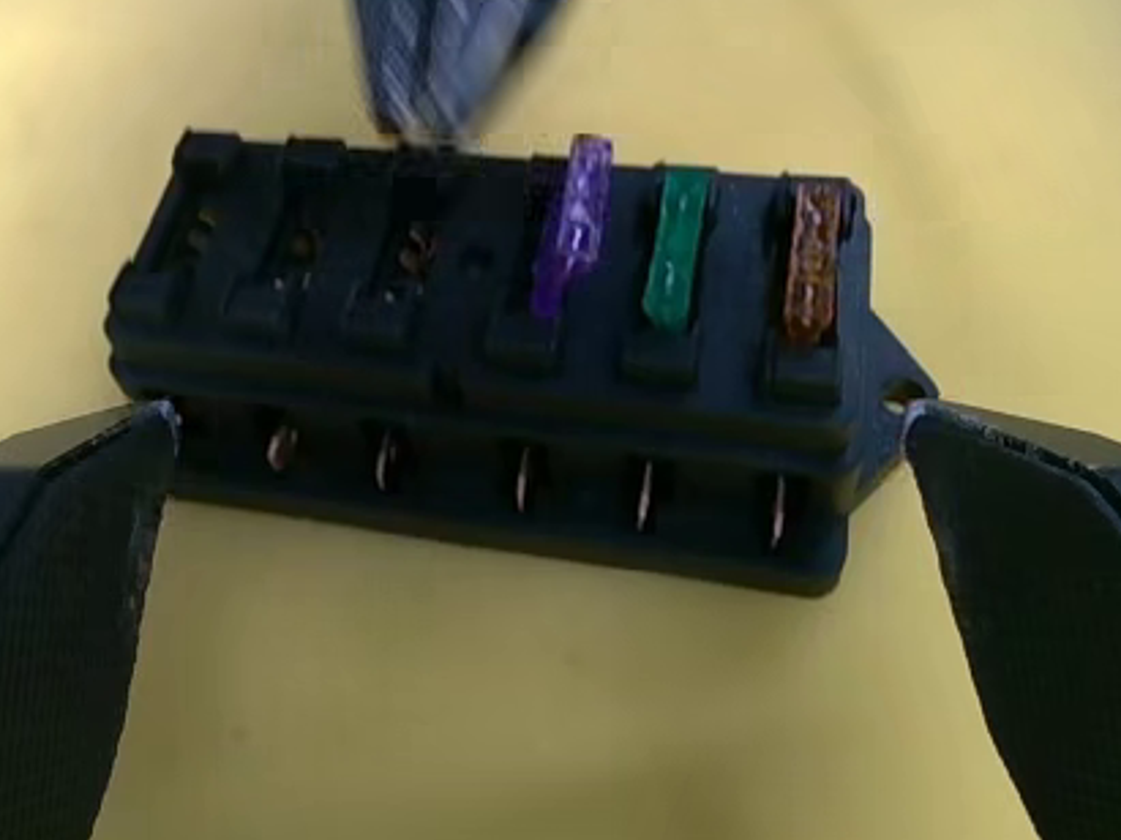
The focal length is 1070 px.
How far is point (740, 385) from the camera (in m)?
0.120
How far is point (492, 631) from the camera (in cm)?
13.5
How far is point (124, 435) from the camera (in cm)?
8.9
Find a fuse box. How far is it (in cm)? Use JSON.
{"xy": [495, 364], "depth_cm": 12.3}
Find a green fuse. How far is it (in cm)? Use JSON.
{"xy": [683, 238], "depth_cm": 12.5}
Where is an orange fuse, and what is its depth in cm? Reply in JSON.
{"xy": [814, 260], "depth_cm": 12.2}
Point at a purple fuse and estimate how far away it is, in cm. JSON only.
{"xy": [571, 222], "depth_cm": 12.5}
